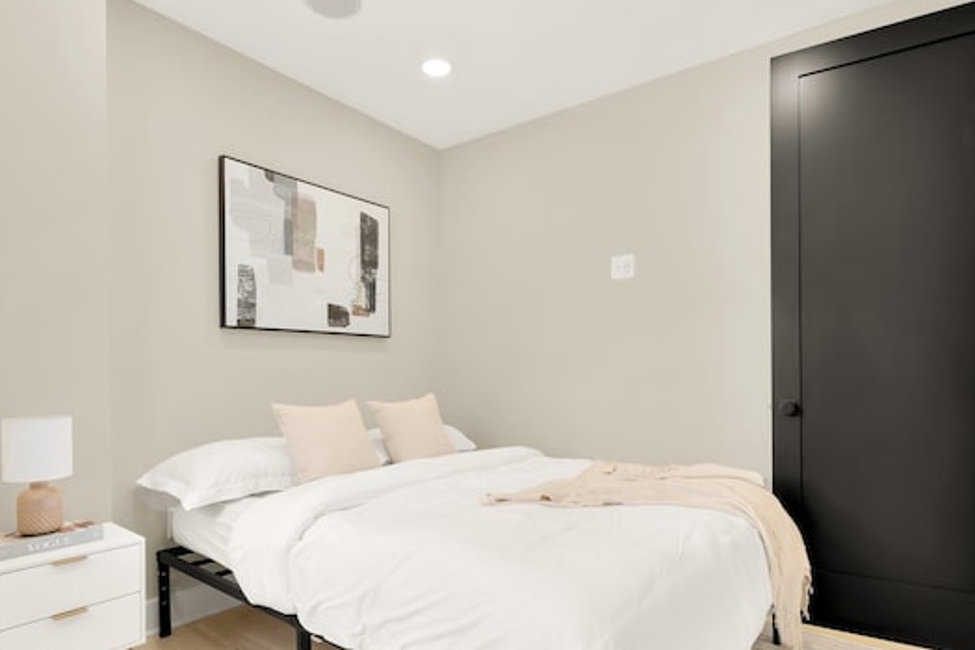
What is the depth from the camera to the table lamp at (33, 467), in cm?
177.5
